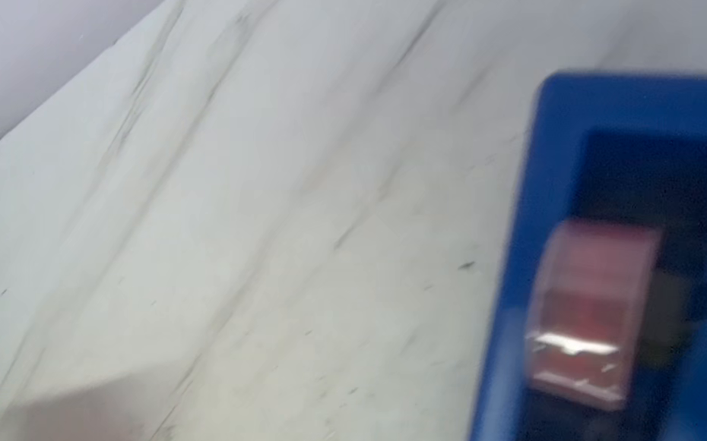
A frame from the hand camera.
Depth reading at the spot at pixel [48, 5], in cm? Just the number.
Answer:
31.7
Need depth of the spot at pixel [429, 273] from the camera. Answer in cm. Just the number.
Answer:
21.8
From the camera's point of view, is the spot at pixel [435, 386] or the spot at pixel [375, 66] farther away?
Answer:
spot at pixel [375, 66]
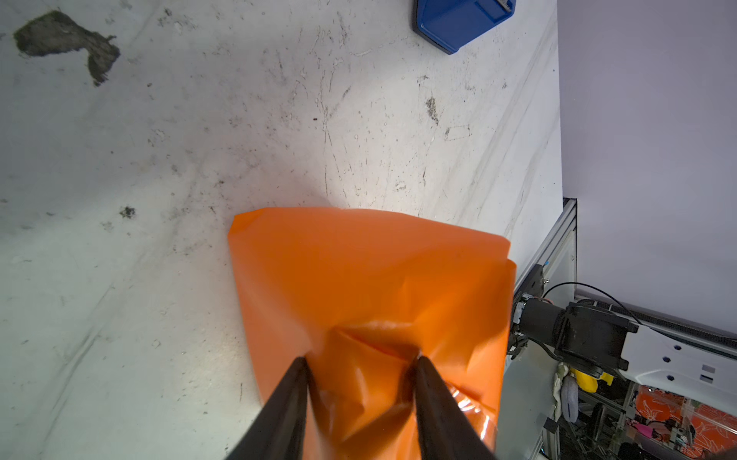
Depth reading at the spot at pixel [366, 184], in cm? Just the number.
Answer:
22.9
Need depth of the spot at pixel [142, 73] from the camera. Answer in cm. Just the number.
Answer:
13.3
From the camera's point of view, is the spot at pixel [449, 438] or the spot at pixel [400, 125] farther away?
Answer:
spot at pixel [400, 125]
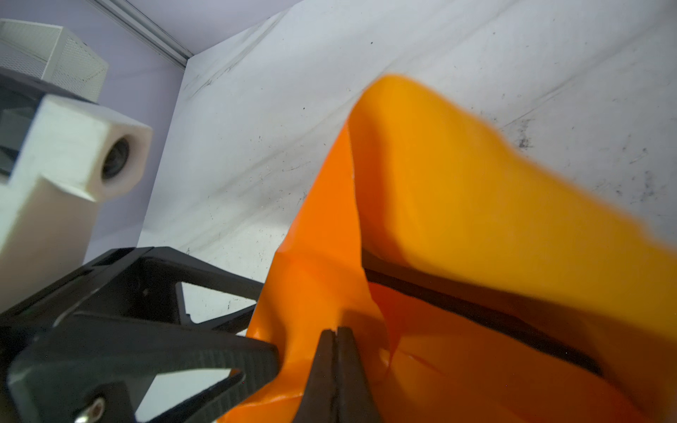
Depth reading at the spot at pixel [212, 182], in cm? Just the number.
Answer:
39.2
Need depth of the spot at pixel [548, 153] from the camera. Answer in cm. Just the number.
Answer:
18.2
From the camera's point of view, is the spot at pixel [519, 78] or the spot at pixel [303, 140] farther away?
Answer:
spot at pixel [303, 140]
